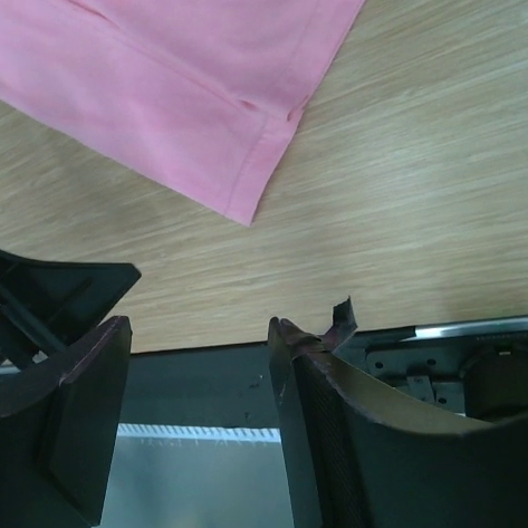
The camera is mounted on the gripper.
Compared with the jaws, the salmon-pink soft cloth t-shirt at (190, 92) is off to the left.
To be level with the salmon-pink soft cloth t-shirt, the gripper must still advance 23.0 centimetres.
